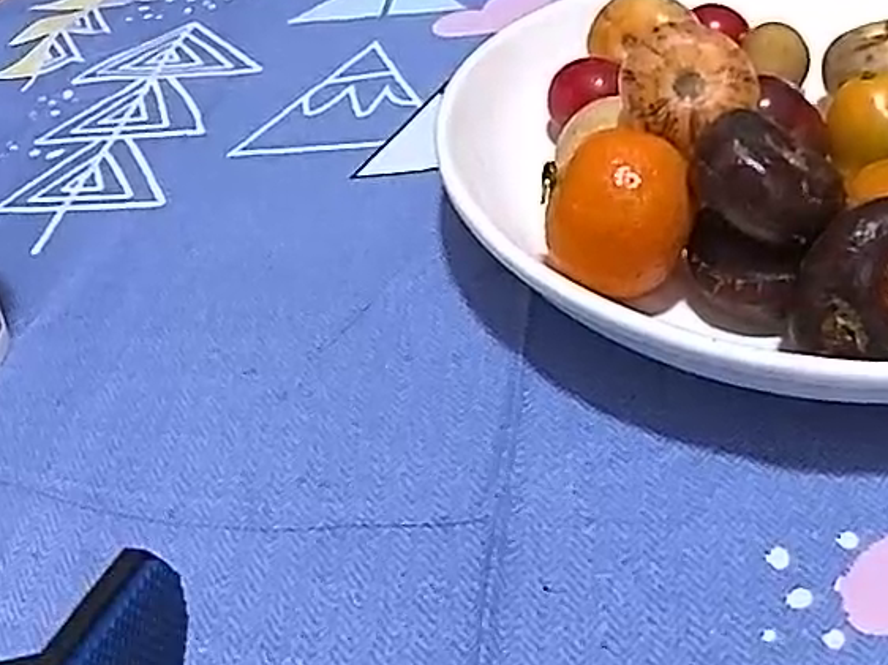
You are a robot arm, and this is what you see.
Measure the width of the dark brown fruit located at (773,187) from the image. Looks like 3.8 centimetres.
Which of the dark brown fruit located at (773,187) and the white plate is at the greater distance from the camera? The white plate is deeper.
